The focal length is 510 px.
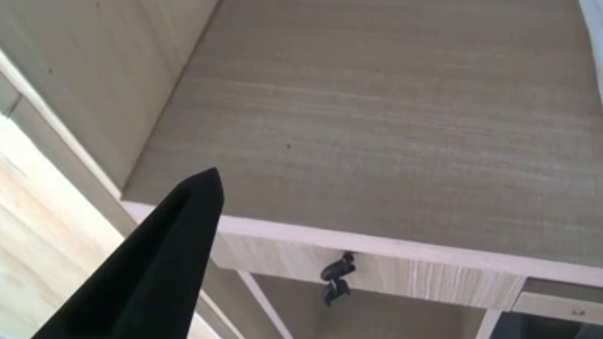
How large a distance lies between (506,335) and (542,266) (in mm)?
741

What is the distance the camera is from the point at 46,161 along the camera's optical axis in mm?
356

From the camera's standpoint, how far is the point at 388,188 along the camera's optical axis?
37.9 centimetres

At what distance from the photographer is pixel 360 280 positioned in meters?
0.46

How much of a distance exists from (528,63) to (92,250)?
0.42 meters

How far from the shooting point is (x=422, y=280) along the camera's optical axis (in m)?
0.44

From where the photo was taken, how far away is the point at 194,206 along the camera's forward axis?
0.11 metres

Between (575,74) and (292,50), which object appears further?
(292,50)

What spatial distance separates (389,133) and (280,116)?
0.09m

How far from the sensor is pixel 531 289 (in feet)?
1.36

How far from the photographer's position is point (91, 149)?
0.38 m

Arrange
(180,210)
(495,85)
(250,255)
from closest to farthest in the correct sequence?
(180,210) < (495,85) < (250,255)

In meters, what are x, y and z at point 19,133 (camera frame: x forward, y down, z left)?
(0.333, -0.021, 0.169)

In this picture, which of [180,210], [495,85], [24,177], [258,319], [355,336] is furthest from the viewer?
[355,336]

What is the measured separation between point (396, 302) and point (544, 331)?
1.072 ft

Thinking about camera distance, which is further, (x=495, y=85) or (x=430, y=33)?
(x=430, y=33)

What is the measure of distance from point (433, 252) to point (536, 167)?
106 millimetres

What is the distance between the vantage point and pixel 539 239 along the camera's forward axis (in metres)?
0.34

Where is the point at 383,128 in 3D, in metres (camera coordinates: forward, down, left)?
(0.413, -0.032, -0.068)

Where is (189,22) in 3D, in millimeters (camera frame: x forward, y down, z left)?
(486, -131, 99)

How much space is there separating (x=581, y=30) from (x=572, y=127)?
120 mm

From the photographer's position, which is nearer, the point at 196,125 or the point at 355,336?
the point at 196,125

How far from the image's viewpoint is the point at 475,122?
1.324 feet
